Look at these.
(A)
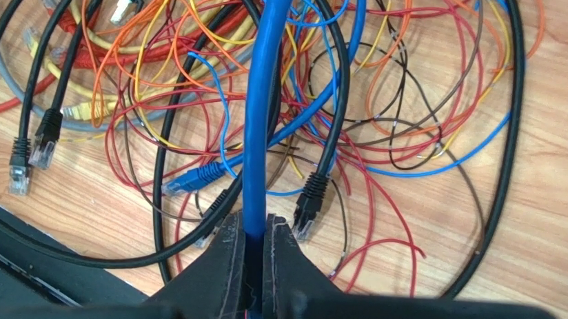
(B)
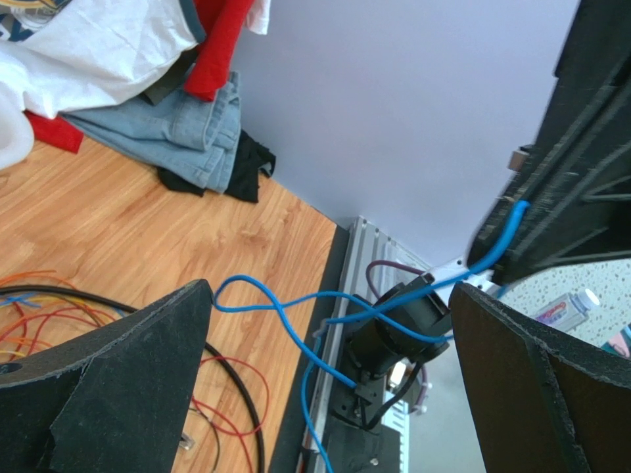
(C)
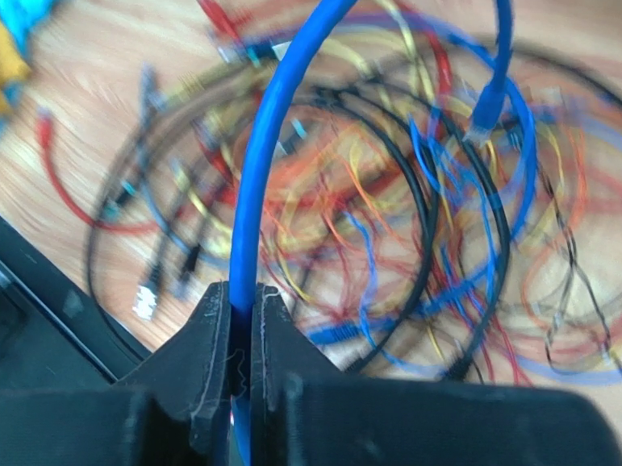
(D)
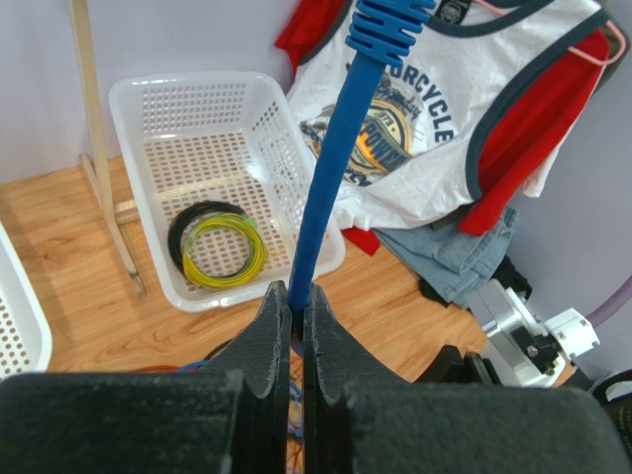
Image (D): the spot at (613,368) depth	75 cm
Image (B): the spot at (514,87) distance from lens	61 cm
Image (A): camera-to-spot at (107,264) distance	29 cm
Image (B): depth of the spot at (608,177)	12 cm
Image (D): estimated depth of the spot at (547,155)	61 cm
